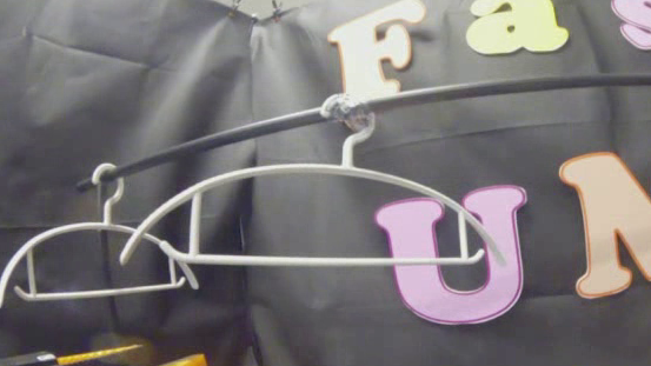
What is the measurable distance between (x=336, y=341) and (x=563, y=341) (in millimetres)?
473

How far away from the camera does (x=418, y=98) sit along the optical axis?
377 millimetres

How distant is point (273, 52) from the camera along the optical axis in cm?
109.4

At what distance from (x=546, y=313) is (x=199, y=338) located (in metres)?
0.722

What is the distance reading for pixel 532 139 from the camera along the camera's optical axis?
2.148 ft

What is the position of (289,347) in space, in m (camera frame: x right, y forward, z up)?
(-0.104, 0.762, -0.398)

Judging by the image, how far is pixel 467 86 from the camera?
36.1cm

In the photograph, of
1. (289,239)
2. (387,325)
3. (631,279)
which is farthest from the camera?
(289,239)

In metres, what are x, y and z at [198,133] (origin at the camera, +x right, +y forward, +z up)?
(-0.307, 0.847, 0.134)

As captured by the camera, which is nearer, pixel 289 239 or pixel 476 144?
pixel 476 144

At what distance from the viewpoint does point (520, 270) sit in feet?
2.011

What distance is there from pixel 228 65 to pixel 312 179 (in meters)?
0.465

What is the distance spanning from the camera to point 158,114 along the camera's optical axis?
0.811 metres

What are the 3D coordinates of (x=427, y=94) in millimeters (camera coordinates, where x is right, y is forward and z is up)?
(100, 373, 106)

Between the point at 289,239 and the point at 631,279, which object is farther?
the point at 289,239

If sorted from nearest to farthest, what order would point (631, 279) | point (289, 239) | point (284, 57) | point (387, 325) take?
point (631, 279), point (387, 325), point (289, 239), point (284, 57)

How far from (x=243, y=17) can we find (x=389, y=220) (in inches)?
35.60

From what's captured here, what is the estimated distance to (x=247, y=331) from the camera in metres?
0.796

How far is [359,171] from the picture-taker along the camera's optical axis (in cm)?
37.7

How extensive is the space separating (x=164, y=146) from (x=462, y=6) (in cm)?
80.2

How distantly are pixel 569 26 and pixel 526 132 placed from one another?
1.160ft

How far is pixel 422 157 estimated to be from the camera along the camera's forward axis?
0.766m
